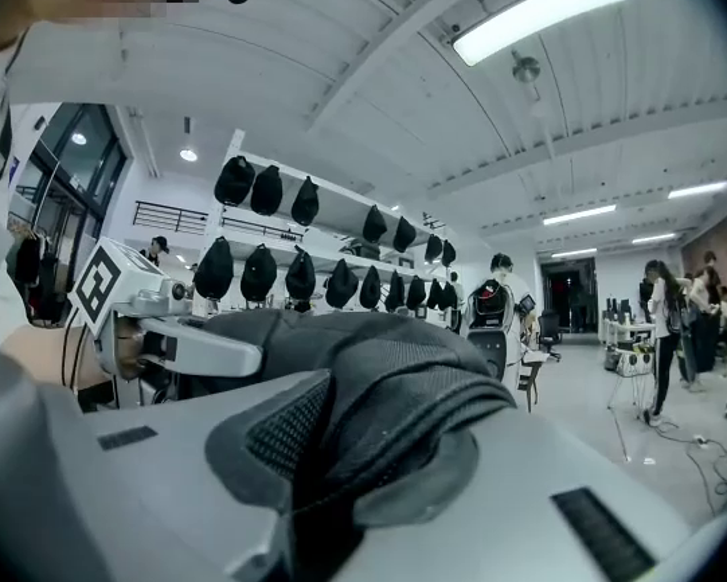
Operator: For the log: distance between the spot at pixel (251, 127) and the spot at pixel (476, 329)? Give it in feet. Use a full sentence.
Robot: A straight line from the spot at pixel (251, 127) to the spot at pixel (476, 329) would be 9.1 ft long.
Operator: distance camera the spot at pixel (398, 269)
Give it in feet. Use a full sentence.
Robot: Judging by eye, the spot at pixel (398, 269) is 4.7 ft from the camera.
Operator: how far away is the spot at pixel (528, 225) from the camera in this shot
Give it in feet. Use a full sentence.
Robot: The spot at pixel (528, 225) lies at roughly 10.6 ft from the camera.
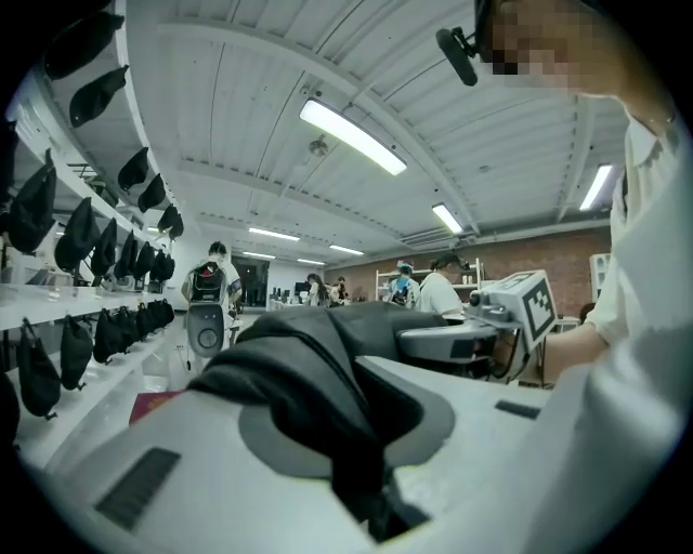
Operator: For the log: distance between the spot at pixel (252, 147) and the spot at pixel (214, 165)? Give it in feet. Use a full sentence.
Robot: A straight line from the spot at pixel (252, 147) to the spot at pixel (214, 165) would be 2.5 ft long.
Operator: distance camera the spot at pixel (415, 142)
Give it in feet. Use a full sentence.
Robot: Judging by eye, the spot at pixel (415, 142) is 4.2 ft from the camera.
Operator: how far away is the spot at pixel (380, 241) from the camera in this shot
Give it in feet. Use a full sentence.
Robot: The spot at pixel (380, 241) lies at roughly 14.6 ft from the camera.
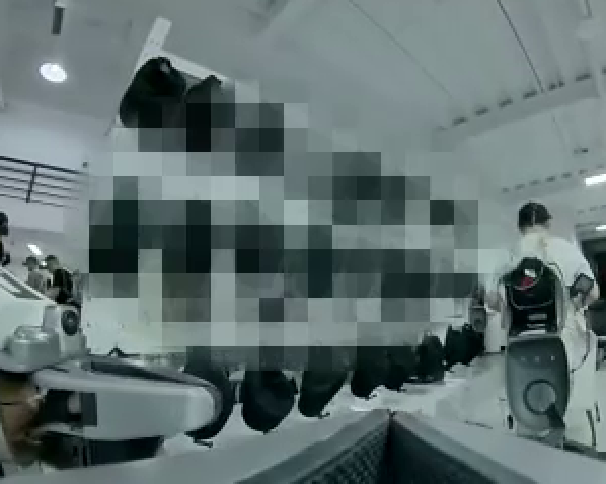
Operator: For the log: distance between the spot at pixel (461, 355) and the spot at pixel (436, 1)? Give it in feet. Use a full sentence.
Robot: A straight line from the spot at pixel (461, 355) to the spot at pixel (436, 1) would be 7.2 ft long.
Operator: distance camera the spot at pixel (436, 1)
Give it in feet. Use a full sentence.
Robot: Judging by eye, the spot at pixel (436, 1) is 4.9 ft from the camera.
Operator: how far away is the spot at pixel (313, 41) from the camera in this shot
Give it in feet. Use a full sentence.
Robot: The spot at pixel (313, 41) lies at roughly 6.5 ft from the camera.
